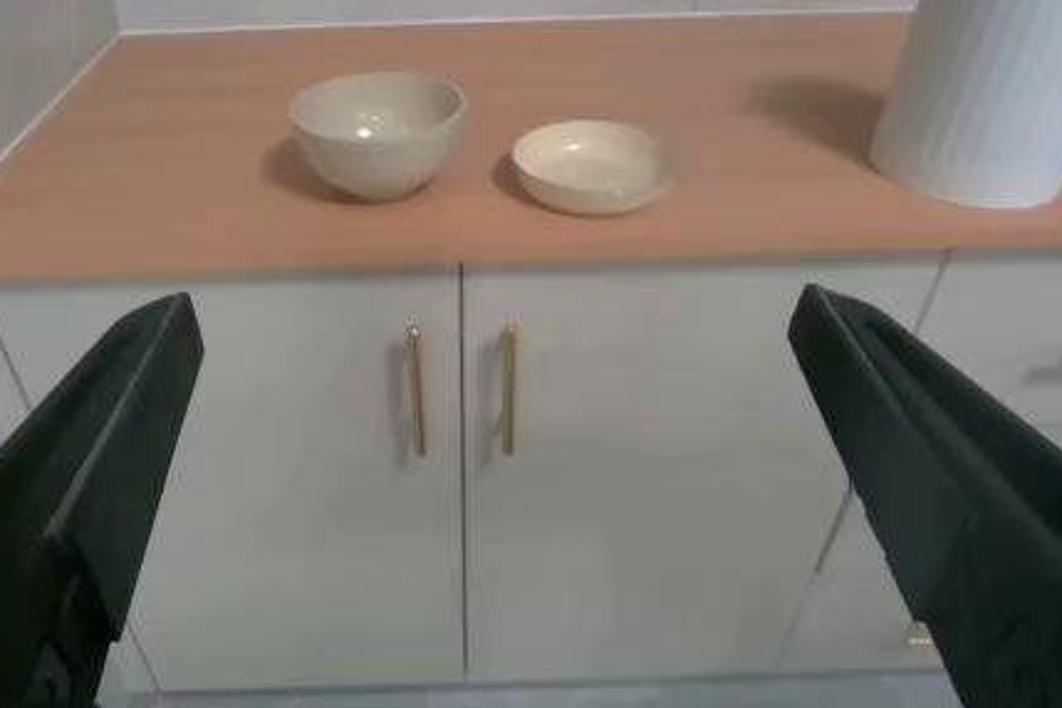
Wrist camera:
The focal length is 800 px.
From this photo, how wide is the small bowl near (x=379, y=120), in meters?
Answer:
Something like 0.12 m.
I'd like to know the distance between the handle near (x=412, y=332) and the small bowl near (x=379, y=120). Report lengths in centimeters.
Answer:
20 cm
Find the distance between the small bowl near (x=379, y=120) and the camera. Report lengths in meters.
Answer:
About 0.71 m from the camera.
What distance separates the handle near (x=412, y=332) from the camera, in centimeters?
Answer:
65 cm.
